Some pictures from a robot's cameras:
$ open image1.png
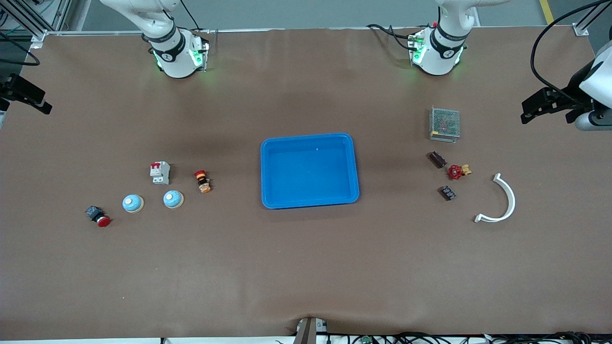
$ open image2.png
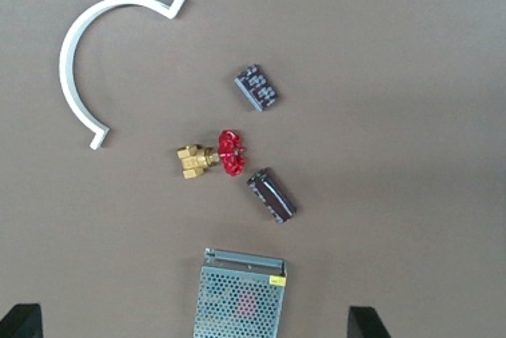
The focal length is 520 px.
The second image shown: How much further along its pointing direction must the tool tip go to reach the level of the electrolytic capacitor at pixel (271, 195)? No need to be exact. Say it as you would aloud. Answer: forty-three centimetres
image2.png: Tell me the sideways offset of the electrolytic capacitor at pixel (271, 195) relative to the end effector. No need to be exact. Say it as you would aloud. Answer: right by six centimetres
